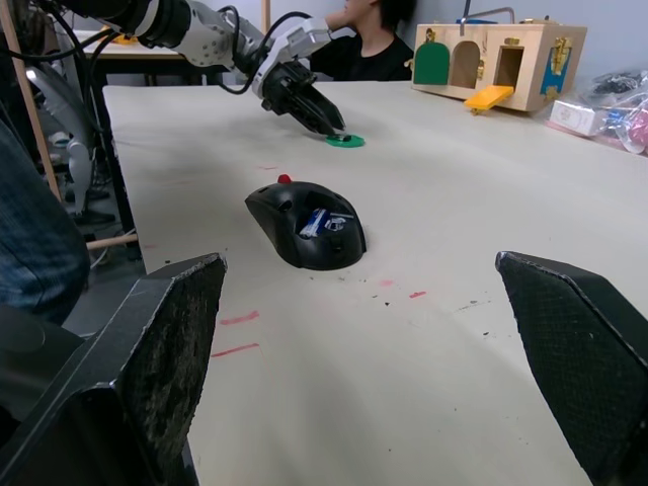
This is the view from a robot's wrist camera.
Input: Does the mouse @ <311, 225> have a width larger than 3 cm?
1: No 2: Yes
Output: 2: Yes
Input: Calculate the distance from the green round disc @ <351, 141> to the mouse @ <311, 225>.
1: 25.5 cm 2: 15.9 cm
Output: 1: 25.5 cm
